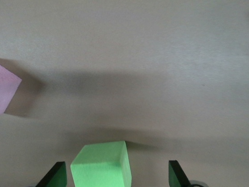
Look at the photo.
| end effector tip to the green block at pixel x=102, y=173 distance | 23 mm |
